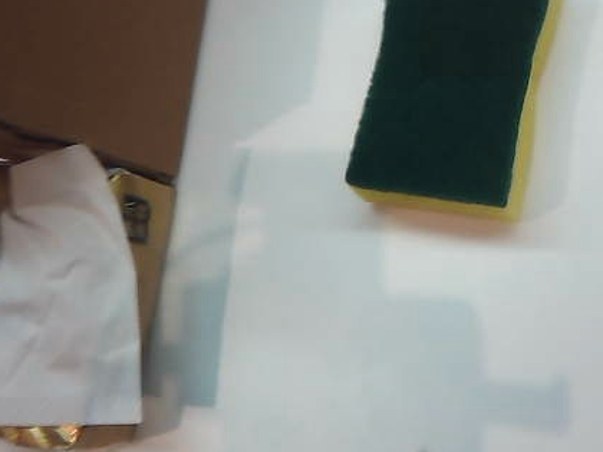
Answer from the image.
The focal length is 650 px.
(1) Along the viewing direction, how far away is the sponge near (457, 85), in millimetres? Answer in a sentence.
Solution: It's roughly 264 mm from the lens.
(2) Kindly provide the distance between the sponge near (457, 85) and the point at (566, 309). (in millimetres) Tell me briefly.
Solution: ~99 mm
(3) Please tell me the depth of the point at (437, 218) as seen from the camera. (in millimetres) Answer in a sentence.
Solution: The depth is 287 mm.
(4) Give me the depth of the point at (46, 119). (in millimetres) Answer in a sentence.
Solution: The point at (46, 119) sits about 287 mm away.
